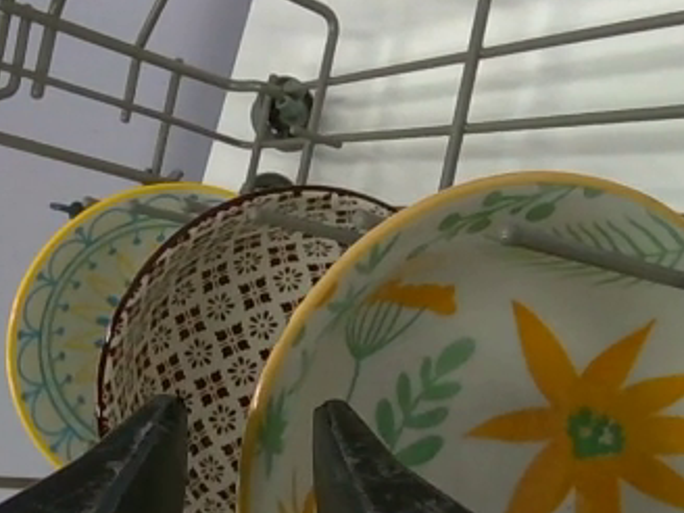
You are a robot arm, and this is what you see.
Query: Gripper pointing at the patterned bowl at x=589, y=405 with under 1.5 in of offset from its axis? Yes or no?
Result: No
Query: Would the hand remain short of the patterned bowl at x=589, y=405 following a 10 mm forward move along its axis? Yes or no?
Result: Yes
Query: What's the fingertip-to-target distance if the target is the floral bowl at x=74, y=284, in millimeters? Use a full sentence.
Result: The floral bowl at x=74, y=284 sits 174 mm from the gripper's fingertips.
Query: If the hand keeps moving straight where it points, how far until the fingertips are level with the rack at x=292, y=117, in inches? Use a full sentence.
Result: The rack at x=292, y=117 lies ahead of the gripper tips, along the gripper axis, by 9.3 in.
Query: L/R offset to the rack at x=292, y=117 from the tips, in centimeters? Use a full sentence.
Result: The left-right offset of the rack at x=292, y=117 with respect to the end effector is 1.6 cm right.
